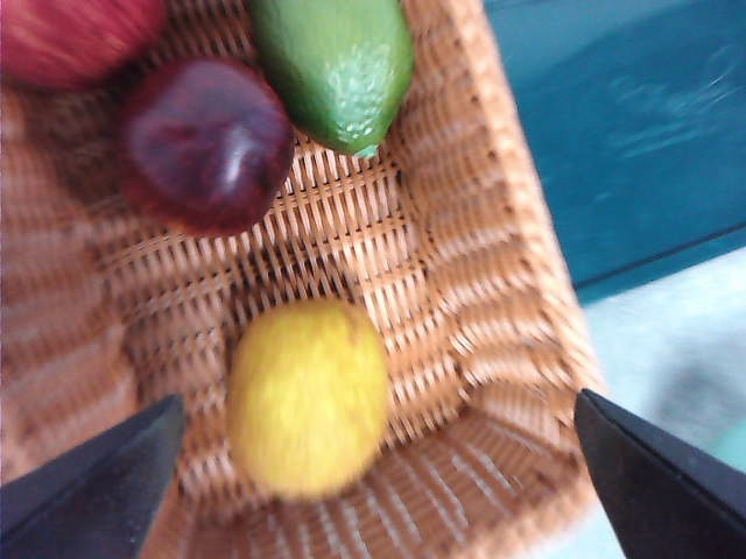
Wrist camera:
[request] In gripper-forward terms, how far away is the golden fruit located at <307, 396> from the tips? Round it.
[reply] ~5 cm
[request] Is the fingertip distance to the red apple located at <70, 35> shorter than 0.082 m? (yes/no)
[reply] No
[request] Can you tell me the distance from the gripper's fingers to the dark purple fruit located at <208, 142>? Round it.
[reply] ~10 cm
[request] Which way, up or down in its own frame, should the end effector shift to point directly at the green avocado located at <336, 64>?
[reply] Up
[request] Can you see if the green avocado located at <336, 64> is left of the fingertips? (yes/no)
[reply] Yes
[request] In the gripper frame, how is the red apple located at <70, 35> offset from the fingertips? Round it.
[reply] Left 10 cm, then up 8 cm, then forward 7 cm
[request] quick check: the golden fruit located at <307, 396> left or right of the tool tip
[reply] Left
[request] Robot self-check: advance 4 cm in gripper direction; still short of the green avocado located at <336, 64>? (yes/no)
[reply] Yes
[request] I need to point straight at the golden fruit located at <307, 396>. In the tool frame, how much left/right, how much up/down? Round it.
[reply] Left 3 cm, then down 3 cm
